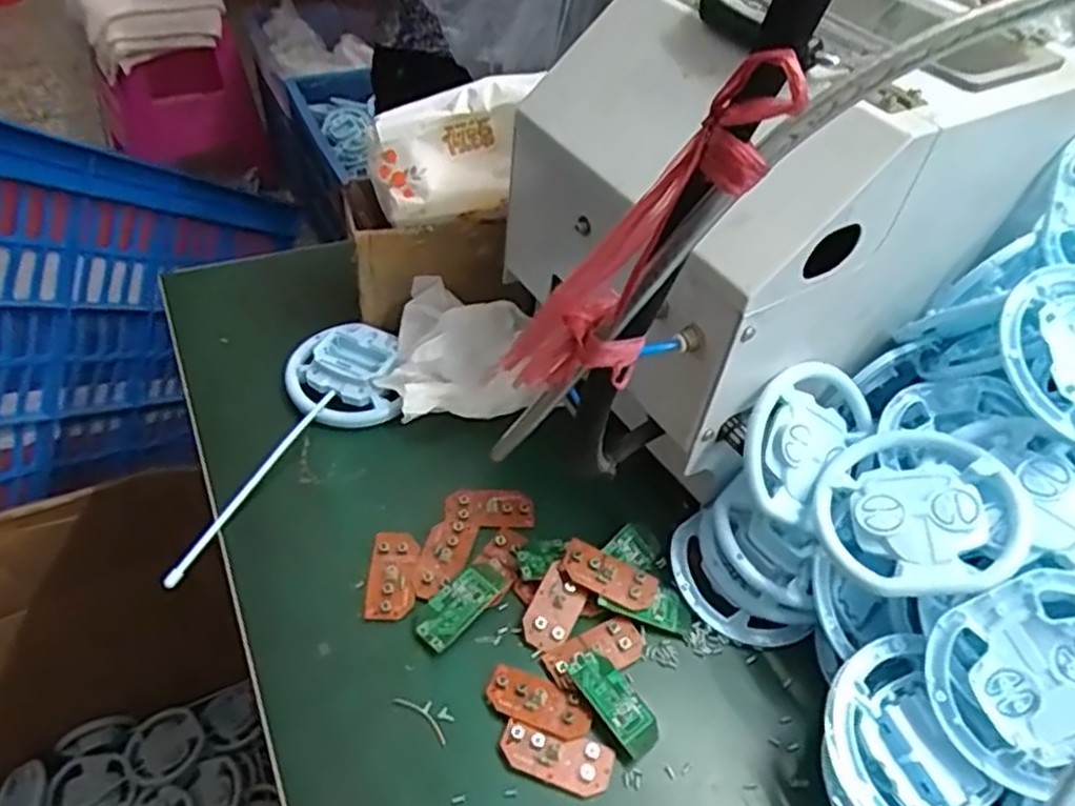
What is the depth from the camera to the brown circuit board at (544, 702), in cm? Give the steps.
Opposite edges: (487, 683), (591, 725)
Actual size across the view ≈ 6.3 cm
Size in the image = √((591 - 487)² + (725 - 683)²) = 112 px
Focal length ≈ 740 px
Depth = focal length × actual size / size in the image = 740 × 6.3 / 112 = 41.6 cm
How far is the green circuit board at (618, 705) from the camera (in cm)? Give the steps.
Opposite edges: (577, 655), (649, 750)
Actual size across the view ≈ 6.8 cm
Size in the image = √((649 - 577)² + (750 - 655)²) = 119 px
Depth = focal length × actual size / size in the image = 740 × 6.8 / 119 = 42.3 cm
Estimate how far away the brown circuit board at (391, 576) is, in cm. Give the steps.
Opposite edges: (396, 532), (387, 621)
Actual size across the view ≈ 5.7 cm
Size in the image = √((396 - 387)² + (621 - 532)²) = 89 px
Depth = focal length × actual size / size in the image = 740 × 5.7 / 89 = 47.4 cm
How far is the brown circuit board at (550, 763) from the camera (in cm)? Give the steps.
Opposite edges: (499, 739), (610, 777)
Actual size across the view ≈ 6.4 cm
Size in the image = √((610 - 499)² + (777 - 739)²) = 117 px
Depth = focal length × actual size / size in the image = 740 × 6.4 / 117 = 40.5 cm
